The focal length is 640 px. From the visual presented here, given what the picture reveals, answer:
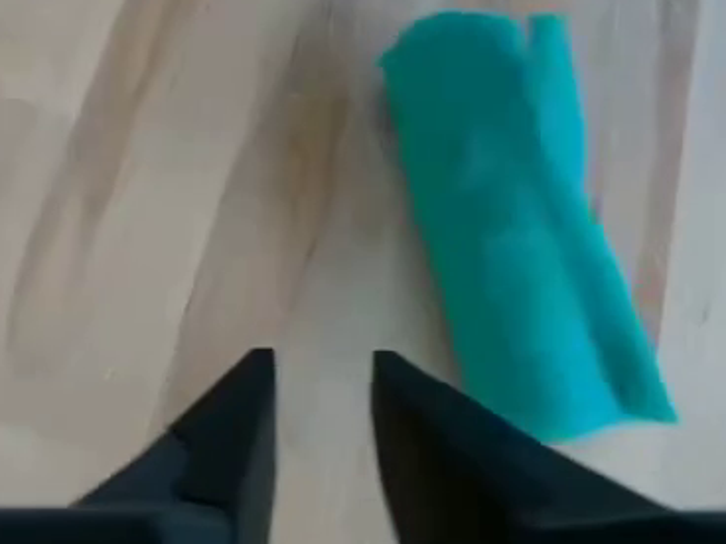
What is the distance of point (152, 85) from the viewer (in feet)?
0.565

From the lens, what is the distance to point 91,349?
154 millimetres

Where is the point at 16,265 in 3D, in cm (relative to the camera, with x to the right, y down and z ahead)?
(-8.9, -0.2, 15.2)

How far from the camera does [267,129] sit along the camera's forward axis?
0.180 metres

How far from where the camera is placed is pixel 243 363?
0.099 m

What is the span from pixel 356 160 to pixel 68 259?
0.085 meters

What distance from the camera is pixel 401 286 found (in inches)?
7.16

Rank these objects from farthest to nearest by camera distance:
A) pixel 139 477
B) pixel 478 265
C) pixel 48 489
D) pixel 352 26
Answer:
pixel 352 26
pixel 478 265
pixel 48 489
pixel 139 477

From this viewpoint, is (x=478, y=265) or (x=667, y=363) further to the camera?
(x=667, y=363)

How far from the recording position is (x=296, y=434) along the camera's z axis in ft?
0.541

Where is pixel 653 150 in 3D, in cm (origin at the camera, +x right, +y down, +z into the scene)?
(9.1, -3.8, 21.6)

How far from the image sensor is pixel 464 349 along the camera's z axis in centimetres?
17.3

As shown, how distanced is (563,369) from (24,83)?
0.523 feet

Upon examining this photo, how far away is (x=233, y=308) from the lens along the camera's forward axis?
16.7 centimetres

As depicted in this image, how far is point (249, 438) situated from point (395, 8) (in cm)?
16.4

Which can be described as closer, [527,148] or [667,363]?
[527,148]

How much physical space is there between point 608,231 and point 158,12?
14.9 centimetres

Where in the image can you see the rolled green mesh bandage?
(523, 221)
